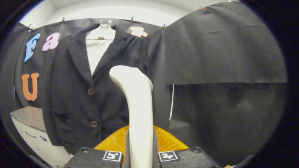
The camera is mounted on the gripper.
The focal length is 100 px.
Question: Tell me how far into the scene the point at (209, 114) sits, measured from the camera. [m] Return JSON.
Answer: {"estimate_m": 0.562}

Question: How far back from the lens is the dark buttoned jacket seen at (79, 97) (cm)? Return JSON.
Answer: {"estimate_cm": 25.0}

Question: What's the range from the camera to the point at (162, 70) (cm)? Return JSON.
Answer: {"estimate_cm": 93.2}

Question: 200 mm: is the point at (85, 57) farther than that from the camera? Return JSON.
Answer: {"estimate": true}

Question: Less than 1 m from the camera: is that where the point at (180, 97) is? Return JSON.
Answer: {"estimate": true}

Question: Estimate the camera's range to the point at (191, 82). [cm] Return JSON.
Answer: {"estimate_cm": 64.2}

